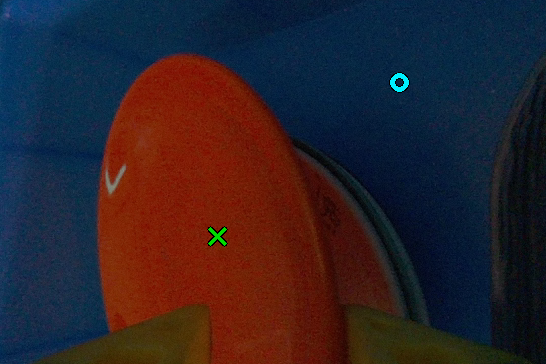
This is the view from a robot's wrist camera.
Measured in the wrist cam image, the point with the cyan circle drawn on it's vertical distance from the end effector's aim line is 4 cm up.
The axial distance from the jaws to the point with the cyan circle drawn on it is 8 cm.
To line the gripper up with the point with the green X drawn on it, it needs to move 2 cm left.
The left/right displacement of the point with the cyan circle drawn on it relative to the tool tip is 5 cm right.
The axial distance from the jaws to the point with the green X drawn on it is 4 cm.
